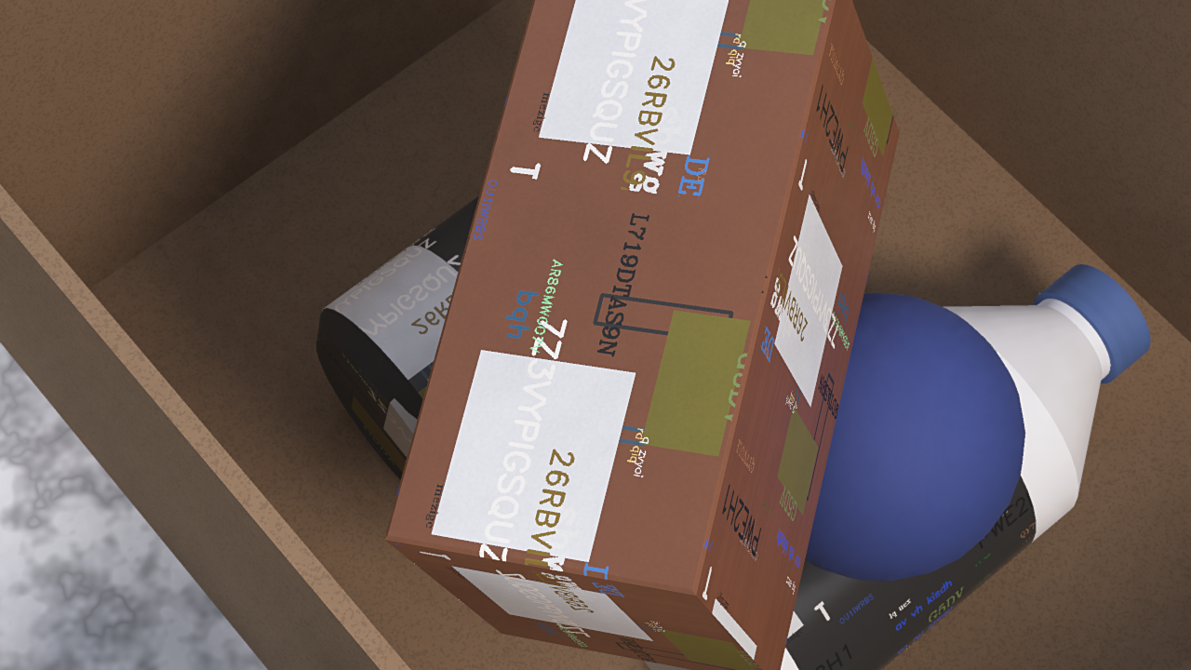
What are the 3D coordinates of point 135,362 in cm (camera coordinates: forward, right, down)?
(49.3, -9.4, 0.6)

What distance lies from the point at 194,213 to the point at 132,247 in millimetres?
22

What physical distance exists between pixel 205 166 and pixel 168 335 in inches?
1.94

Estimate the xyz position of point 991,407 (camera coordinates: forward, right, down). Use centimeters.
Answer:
(53.3, 8.8, 1.6)

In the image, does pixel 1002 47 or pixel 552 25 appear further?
pixel 1002 47

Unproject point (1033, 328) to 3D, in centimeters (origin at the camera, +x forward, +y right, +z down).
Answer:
(61.8, 11.2, -0.2)

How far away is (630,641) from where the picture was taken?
0.499 m

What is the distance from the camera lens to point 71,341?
543 mm

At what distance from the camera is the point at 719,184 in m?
0.468

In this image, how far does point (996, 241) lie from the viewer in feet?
2.273

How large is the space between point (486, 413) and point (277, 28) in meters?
0.229

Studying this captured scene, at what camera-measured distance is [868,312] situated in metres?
0.540

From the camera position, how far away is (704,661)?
1.640ft

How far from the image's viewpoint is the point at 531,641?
64.1 cm

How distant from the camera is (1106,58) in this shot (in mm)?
621

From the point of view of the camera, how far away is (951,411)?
526 millimetres

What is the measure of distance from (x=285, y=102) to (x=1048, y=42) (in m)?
0.215

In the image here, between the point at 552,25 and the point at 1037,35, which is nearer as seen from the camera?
the point at 552,25

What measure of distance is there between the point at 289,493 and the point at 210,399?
0.122ft

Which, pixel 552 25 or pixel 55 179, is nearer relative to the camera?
pixel 552 25

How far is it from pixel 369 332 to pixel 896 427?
14.9cm
